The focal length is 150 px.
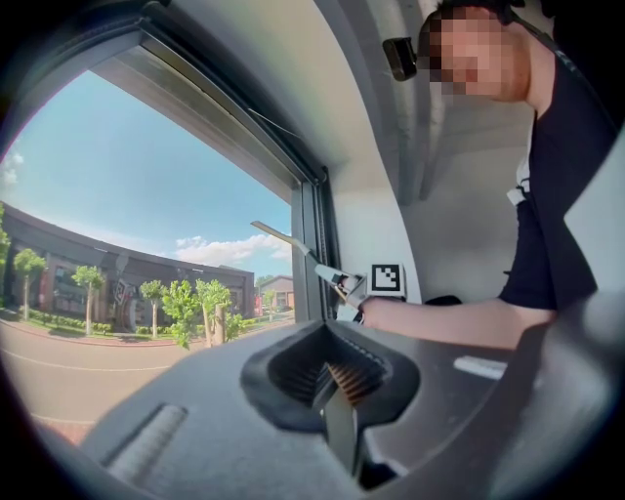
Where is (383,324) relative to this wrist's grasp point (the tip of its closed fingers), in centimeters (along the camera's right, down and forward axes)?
(10.4, 8.1, 12.1)

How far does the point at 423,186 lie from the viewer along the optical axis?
104.6 cm

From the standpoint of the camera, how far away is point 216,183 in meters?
0.366

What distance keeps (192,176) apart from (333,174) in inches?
21.61

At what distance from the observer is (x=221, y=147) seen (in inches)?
14.53

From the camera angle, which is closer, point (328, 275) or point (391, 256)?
point (328, 275)

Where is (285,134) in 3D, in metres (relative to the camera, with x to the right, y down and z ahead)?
(-0.102, -0.343, 0.376)

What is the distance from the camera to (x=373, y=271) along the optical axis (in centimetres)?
26.2

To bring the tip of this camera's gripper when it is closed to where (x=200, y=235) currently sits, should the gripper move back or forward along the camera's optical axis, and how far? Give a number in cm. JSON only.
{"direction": "forward", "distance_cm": 20.4}

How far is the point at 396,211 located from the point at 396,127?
552 mm

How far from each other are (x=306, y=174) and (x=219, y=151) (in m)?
0.311

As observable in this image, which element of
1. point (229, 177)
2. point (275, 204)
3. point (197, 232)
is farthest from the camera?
point (275, 204)

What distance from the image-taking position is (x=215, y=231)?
13.79 inches

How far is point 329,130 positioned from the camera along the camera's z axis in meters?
0.470

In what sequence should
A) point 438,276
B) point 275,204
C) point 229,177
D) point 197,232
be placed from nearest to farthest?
point 197,232
point 229,177
point 275,204
point 438,276

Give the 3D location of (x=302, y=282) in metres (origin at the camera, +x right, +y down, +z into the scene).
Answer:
(-0.062, 0.126, 0.527)

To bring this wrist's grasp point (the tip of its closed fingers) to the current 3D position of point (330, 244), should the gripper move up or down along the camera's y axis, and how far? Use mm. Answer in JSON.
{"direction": "up", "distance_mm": 66}

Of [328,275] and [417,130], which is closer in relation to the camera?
[328,275]

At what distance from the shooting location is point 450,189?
3.484ft

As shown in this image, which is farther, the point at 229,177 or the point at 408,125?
the point at 408,125

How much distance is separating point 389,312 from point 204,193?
20.47 inches

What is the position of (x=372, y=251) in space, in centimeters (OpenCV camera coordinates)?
(18.1, 1.2, 48.8)

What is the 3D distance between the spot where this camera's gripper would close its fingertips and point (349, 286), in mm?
179

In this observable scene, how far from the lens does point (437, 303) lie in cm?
84.0

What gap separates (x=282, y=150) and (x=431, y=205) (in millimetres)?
1353

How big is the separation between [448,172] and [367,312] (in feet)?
5.553

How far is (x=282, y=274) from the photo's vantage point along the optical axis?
0.522m
